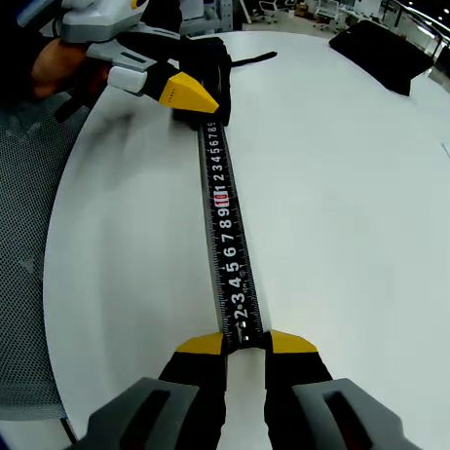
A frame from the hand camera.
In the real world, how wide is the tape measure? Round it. around 2 cm
